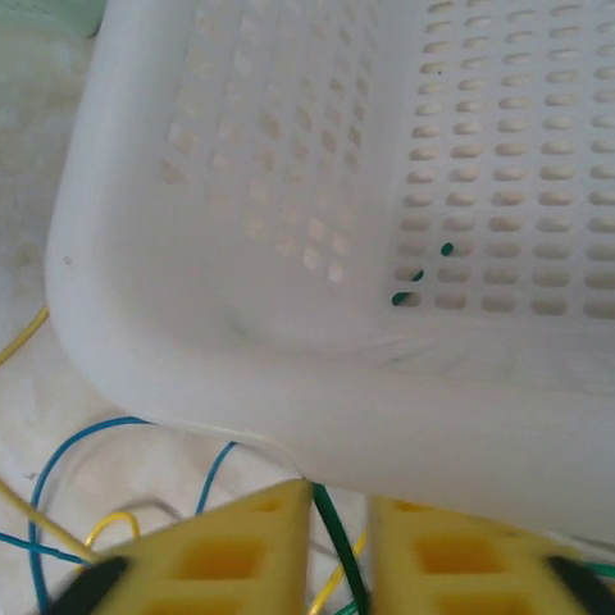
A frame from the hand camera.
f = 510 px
The white basket located at (514, 172) is on the left or the right of the end effector?
right
In the direction the fingers point, how far is the white basket located at (514, 172) ahead of the jaws?
about 116 mm
How far should the fingers shift up or down, in the wrist frame, to be in line with the white basket located at (514, 172)?
39 mm up
